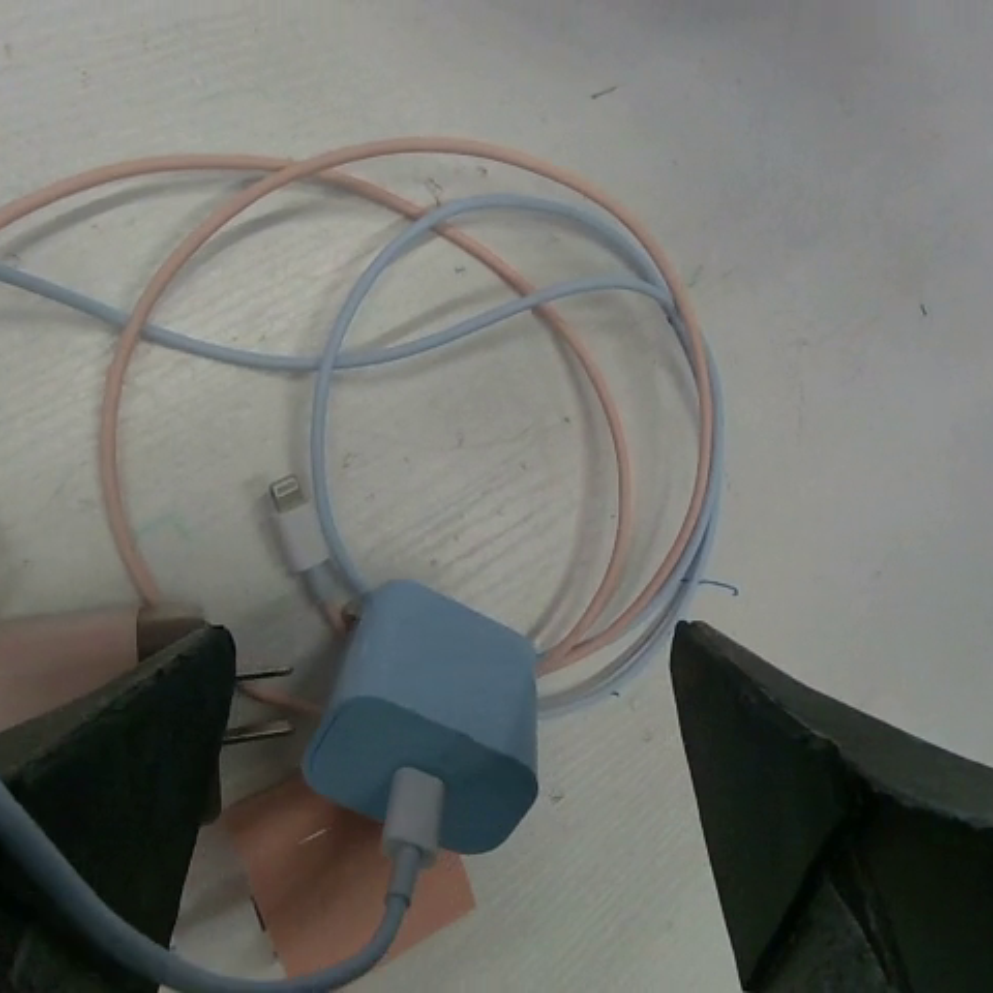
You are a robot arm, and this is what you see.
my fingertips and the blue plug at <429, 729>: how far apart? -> I estimate 1.7 centimeters.
